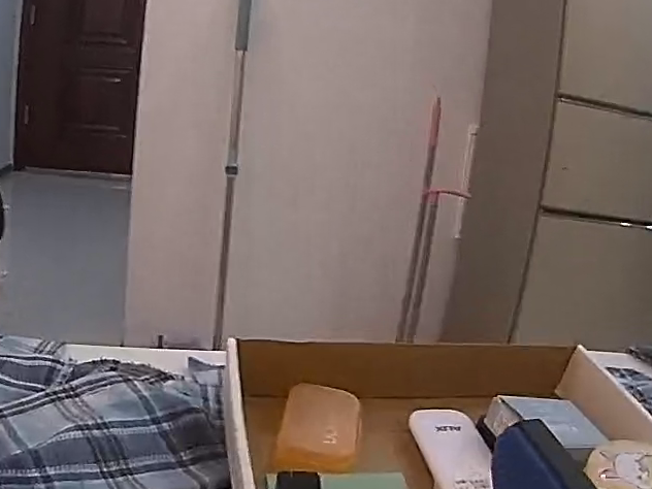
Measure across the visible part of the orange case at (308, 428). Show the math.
Real size ≈ 4.3 cm
Endpoints: (279, 424), (360, 437)
Size in pixels = √((360 − 279)² + (437 − 424)²) = 82 px
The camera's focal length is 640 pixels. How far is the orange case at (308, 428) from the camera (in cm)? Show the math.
Distance from the camera = focal length × real size / size in pixels = 640 × 4.3 / 82 = 33.6 cm
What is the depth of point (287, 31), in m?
1.629
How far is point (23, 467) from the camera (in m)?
0.265
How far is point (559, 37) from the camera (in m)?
1.187
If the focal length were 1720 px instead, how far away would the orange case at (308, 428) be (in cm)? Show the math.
Distance from the camera = focal length × real size / size in pixels = 1720 × 4.3 / 82 = 90.2 cm
